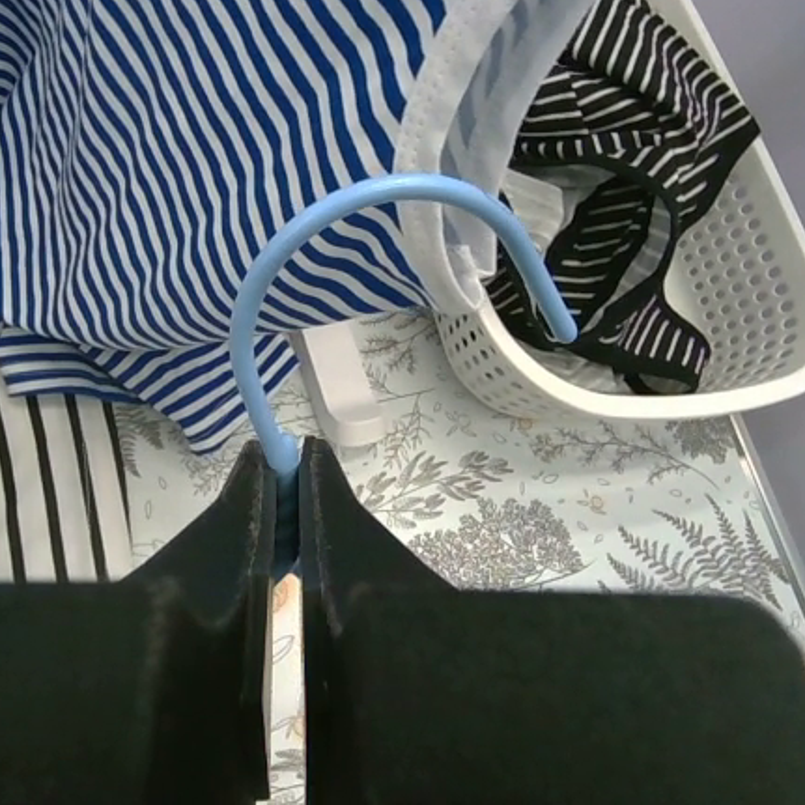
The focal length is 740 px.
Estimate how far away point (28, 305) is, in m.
0.33
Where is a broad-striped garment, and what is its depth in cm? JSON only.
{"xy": [107, 94], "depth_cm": 27.7}
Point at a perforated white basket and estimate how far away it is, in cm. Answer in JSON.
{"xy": [748, 281], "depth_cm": 46.4}
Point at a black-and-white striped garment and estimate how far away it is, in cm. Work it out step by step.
Location: (630, 103)
Edge pixels: (588, 358), (663, 20)
Size in pixels = sqrt((663 - 588)^2 + (358 - 20)^2) = 346 px
Real size ≈ 18.9 cm
Depth = focal length * real size / size in pixels = 740 * 18.9 / 346 = 40.4 cm
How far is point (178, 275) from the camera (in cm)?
25.9
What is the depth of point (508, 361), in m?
0.35
